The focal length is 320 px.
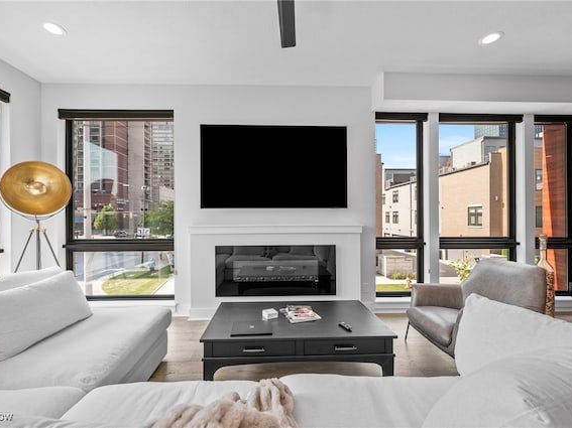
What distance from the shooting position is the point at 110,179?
3.82 meters

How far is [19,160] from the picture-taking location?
3.28 m

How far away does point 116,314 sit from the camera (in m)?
2.23

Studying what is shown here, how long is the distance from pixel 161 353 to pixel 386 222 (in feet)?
9.48

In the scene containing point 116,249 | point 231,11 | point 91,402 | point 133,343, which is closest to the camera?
point 91,402

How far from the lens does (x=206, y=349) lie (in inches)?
75.8

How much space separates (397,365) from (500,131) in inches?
130

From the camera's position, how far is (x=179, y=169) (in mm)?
3685

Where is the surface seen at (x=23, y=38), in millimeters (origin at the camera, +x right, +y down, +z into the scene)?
(-2247, -1503, 2679)

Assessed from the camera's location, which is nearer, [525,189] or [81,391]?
[81,391]

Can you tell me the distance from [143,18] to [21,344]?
7.66 ft

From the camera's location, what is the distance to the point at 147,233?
12.6 ft

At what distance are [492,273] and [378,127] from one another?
2.17 metres

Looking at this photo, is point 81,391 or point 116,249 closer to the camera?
point 81,391

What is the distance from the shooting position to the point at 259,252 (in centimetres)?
365

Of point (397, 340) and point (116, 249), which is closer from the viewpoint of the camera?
point (397, 340)

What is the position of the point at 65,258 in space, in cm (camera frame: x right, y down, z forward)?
(-262, 53, 372)

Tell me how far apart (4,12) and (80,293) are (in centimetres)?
217

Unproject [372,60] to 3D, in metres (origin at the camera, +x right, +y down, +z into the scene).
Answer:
(0.85, -1.51, 3.15)

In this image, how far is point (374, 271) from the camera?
12.6 feet

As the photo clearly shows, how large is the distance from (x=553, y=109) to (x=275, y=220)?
11.3ft

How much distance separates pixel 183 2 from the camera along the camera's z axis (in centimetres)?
224

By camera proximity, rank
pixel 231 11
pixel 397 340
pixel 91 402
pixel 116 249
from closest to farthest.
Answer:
pixel 91 402
pixel 231 11
pixel 397 340
pixel 116 249
